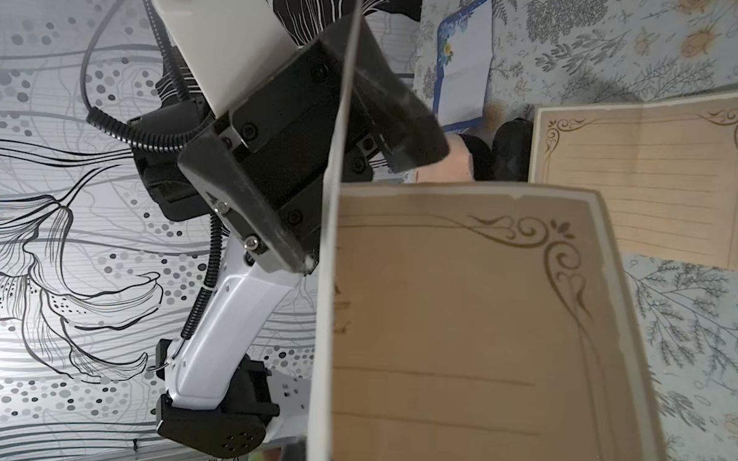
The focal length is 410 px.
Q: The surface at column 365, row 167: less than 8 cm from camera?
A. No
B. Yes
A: A
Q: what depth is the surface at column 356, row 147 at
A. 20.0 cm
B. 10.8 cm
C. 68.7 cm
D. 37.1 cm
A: A
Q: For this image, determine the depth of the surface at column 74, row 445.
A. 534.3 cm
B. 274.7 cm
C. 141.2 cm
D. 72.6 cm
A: D
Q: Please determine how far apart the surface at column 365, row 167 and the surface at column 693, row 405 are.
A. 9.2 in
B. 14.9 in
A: B
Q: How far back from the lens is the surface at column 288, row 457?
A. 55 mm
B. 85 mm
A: B
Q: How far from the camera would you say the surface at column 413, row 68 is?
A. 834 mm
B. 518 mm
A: A
